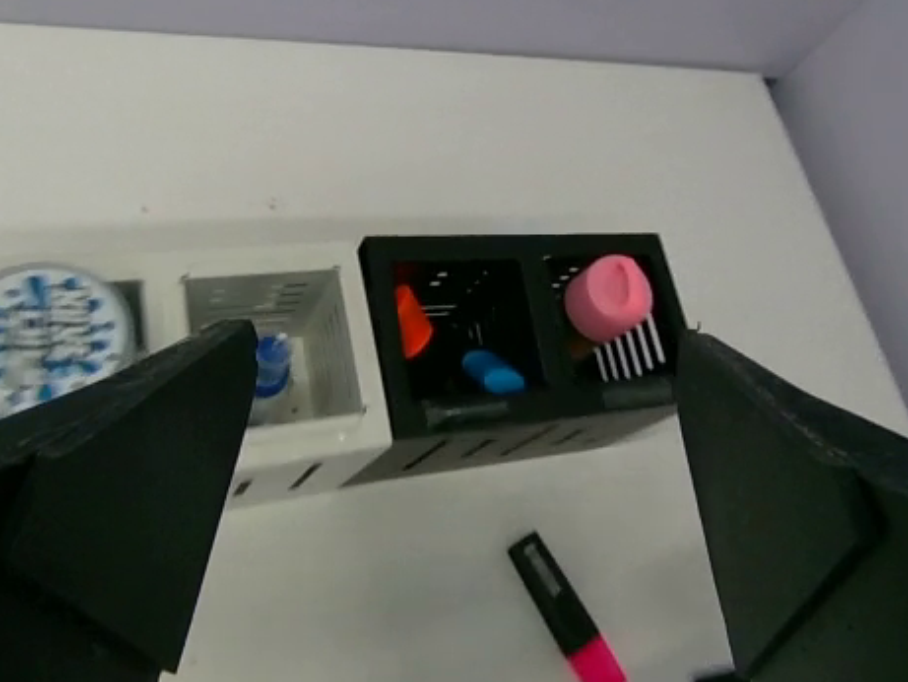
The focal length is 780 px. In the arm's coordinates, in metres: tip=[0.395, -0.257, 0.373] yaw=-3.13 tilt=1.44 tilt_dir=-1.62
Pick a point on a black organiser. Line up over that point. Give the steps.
Black organiser: at (493, 438)
Going straight down, the gripper lands at: (222, 586)
Offset right in the picture: about 0.115 m
Offset up in the picture: about 0.069 m
Picture right, in the arm's axes = (cos(yaw), sin(yaw)) = (cos(-3.13), sin(-3.13)) = (-1.000, -0.012)
Picture up, in the arm's axes = (-sin(yaw), cos(yaw)) = (0.012, -1.000)
Move = offset right * picture right + offset up * picture up = 0.115 * (-1.000, -0.012) + 0.069 * (0.012, -1.000) = (-0.114, -0.070) m
Target = tip + move = (0.395, -0.257) + (-0.114, -0.070) = (0.281, -0.327) m
Distance to move = sqrt((-0.114)^2 + (-0.070)^2) = 0.134 m
Lined up already (within 0.02 m)? 0.134 >= 0.02, so no
